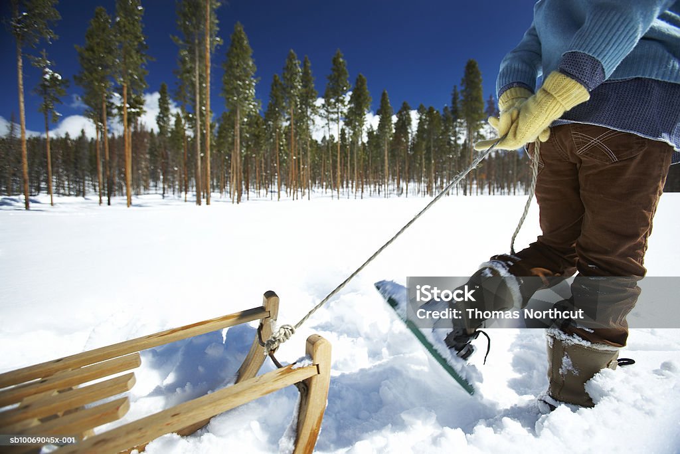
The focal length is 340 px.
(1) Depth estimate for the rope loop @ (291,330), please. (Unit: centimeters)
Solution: 85.0cm
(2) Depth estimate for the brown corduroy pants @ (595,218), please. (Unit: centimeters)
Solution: 79.8cm
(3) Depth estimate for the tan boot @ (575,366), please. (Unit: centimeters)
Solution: 81.7cm
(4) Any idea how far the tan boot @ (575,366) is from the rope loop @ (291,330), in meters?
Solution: 0.698m
